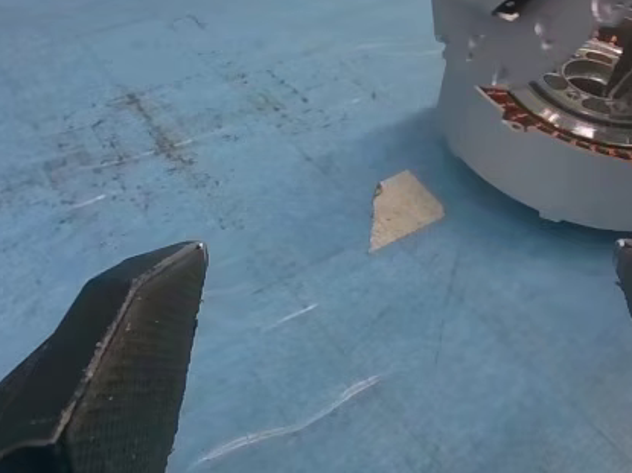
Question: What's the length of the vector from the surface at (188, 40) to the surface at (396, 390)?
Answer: 19.6cm

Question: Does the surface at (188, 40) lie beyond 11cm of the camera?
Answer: yes

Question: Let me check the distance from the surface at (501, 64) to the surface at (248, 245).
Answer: 8.8cm

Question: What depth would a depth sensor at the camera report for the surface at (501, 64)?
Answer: 15.6cm

